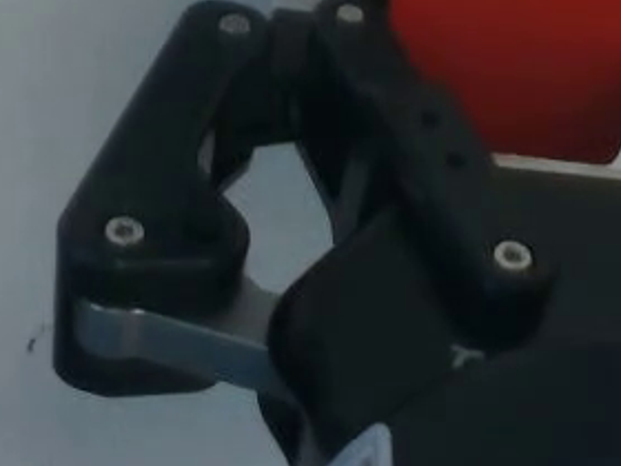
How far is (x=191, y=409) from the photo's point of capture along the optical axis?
456 millimetres

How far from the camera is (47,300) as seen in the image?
1.379 feet

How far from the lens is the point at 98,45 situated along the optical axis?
0.352 metres

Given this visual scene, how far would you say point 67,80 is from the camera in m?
0.360

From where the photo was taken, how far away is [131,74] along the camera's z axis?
358mm
